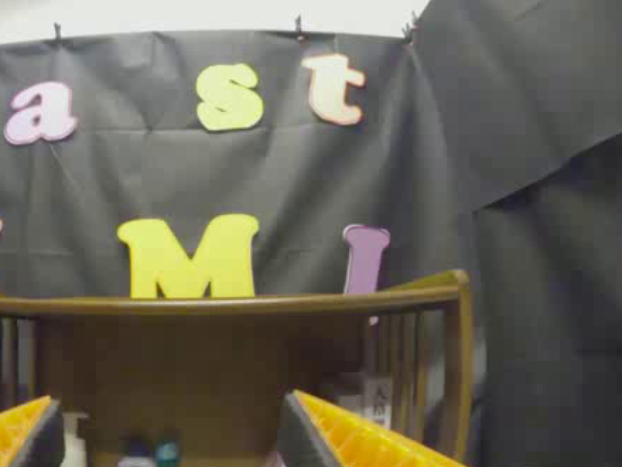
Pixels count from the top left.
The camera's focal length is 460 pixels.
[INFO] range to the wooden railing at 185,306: 0.38 metres
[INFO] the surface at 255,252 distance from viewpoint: 1.07 metres
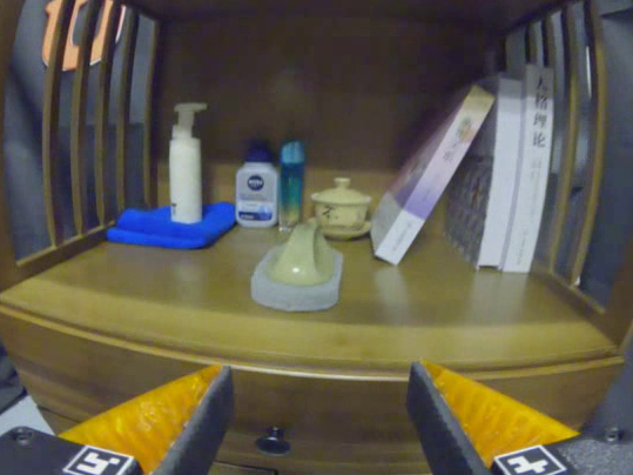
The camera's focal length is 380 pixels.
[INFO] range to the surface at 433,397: 0.12 metres
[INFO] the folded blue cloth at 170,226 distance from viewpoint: 0.45 metres
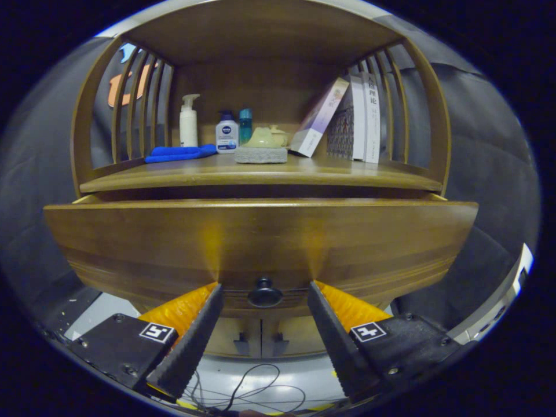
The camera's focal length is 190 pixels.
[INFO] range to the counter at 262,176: 0.19 metres
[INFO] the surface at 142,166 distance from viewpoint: 0.29 metres
